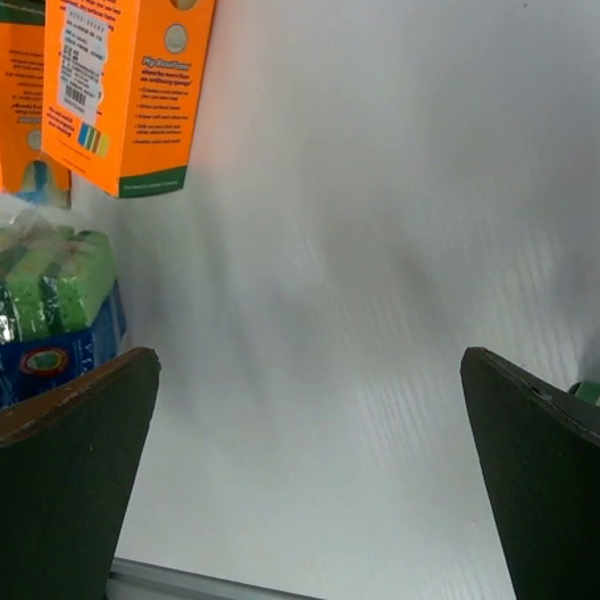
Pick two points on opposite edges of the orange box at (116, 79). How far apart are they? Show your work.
Physical span ≈ 8.2 cm
Edges: (45, 77), (200, 82)
Span in the image = √((200 - 45)² + (82 - 77)²) = 155 px
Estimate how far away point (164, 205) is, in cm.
31.2
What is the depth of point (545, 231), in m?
0.197
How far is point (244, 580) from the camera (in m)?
0.342
